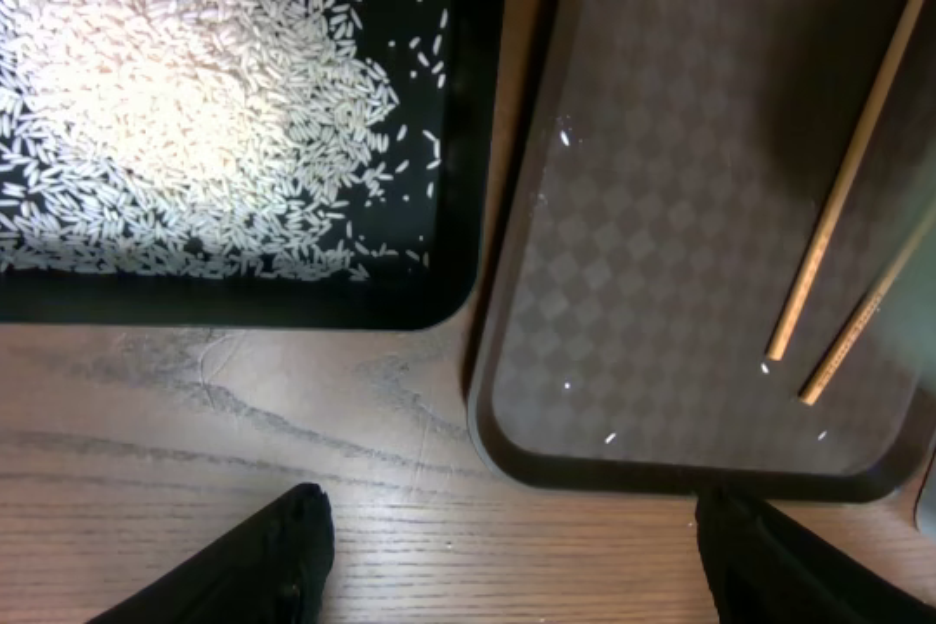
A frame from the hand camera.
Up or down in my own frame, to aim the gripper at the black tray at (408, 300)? Down.
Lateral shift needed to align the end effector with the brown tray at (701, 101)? Right 8.6 centimeters.
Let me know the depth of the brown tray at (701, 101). Roughly 25.2 centimeters.
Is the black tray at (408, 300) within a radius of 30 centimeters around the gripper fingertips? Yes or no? Yes.
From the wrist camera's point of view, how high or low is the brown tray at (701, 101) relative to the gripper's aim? Up 4.7 centimeters.
